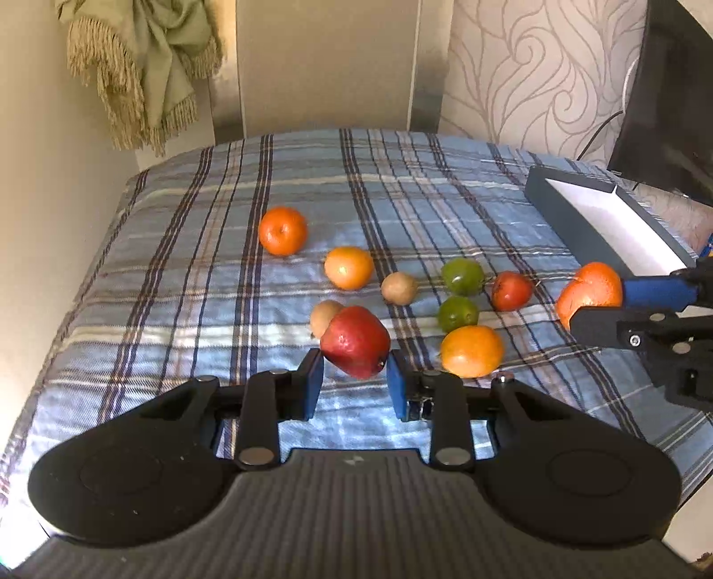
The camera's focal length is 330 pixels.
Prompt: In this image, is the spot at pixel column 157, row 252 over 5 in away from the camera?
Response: yep

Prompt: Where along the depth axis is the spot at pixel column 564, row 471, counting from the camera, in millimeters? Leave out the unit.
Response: 47

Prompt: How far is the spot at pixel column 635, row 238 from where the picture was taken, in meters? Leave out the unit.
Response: 0.330

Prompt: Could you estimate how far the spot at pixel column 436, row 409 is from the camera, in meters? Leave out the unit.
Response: 0.080

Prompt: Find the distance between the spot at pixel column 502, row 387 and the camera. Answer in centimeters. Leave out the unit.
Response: 8.8

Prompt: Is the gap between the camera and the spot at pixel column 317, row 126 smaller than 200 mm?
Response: nope

